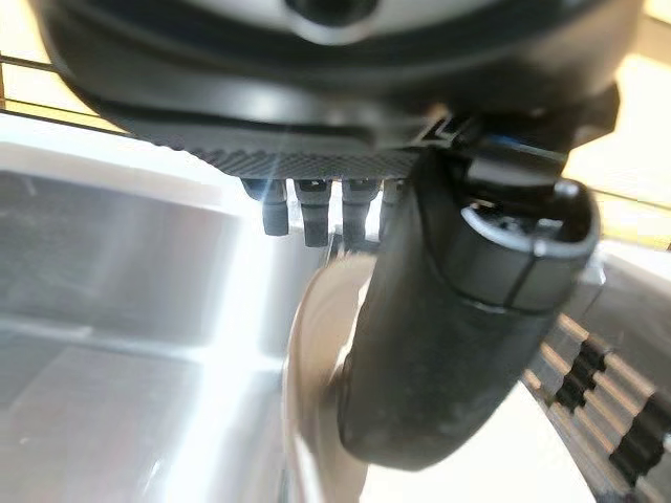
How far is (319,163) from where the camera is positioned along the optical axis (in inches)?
2.90

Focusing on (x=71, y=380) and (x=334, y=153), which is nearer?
(x=334, y=153)

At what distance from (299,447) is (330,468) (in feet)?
0.036

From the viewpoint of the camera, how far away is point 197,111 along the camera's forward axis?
0.179ft

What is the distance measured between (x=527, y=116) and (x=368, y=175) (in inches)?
1.40

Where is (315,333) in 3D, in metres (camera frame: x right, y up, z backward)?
(-0.012, -0.024, -0.111)

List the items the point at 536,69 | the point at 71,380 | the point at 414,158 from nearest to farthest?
the point at 536,69 → the point at 414,158 → the point at 71,380

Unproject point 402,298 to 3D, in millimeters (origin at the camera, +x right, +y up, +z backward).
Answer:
(10, -6, -62)

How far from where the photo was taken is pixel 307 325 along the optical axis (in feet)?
0.370

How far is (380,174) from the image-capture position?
76 millimetres

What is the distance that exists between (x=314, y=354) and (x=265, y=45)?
0.281 feet

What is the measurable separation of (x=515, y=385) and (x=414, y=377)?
0.067ft

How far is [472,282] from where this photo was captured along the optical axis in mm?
52

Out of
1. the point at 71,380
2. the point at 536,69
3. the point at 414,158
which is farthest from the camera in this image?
the point at 71,380

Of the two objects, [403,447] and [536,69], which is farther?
[403,447]

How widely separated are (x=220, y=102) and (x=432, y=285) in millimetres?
47

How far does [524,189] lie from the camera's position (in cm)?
5.3

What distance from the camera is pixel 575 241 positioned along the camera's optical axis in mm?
48

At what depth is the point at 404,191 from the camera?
6.3cm

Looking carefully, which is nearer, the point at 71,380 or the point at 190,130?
the point at 190,130

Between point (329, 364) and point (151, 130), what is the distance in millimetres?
80

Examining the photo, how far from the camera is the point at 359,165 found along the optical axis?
73 mm

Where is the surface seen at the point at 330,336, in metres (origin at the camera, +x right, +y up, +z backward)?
(-0.007, -0.025, -0.114)
